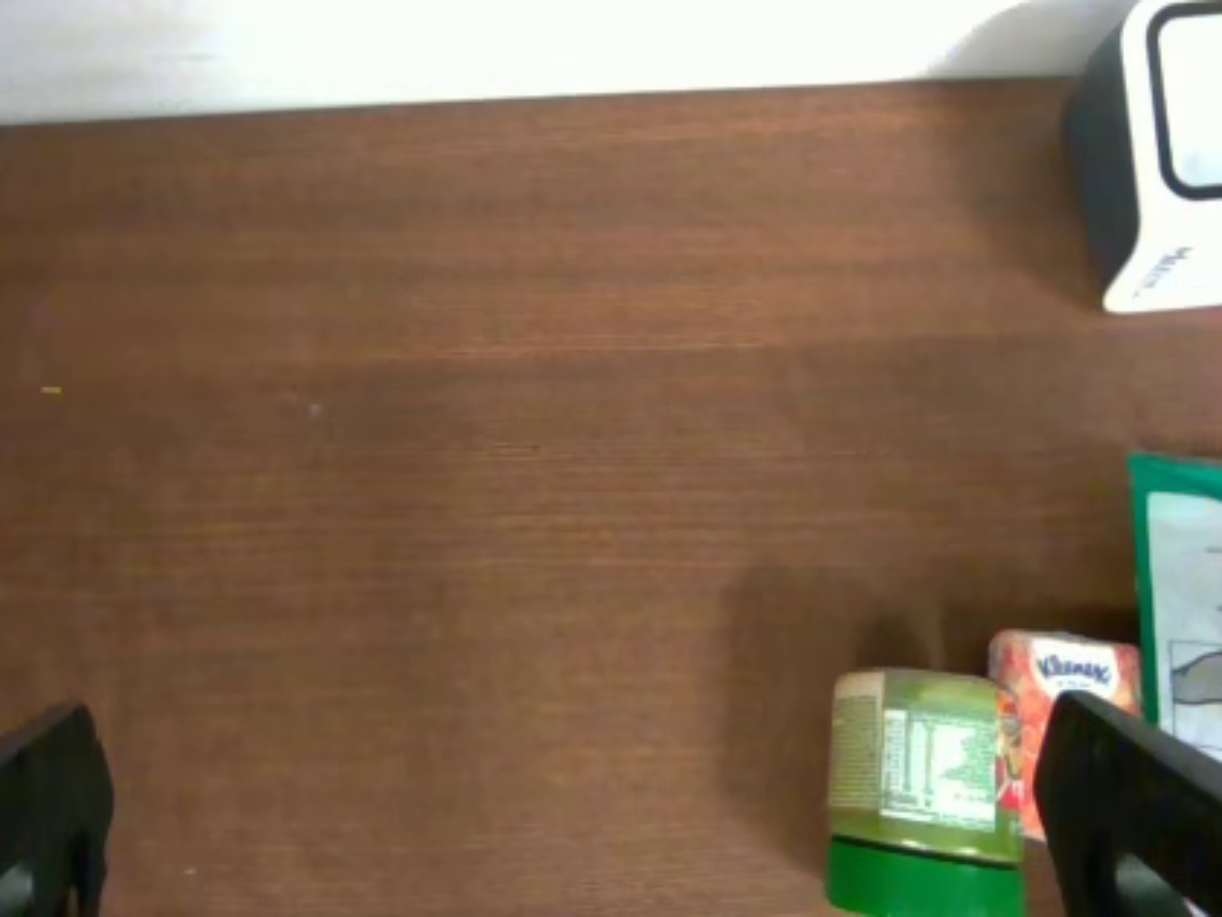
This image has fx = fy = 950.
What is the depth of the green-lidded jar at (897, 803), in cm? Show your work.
Real span ≈ 6.1 cm
Edge pixels: (830, 803), (1013, 803)
Apparent span = 1013 - 830 = 183 px
Distance = focal length · real span / apparent span = 950 · 6.1 / 183 = 31.7 cm
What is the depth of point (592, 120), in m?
0.493
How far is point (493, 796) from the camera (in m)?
0.380
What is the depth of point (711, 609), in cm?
40.5
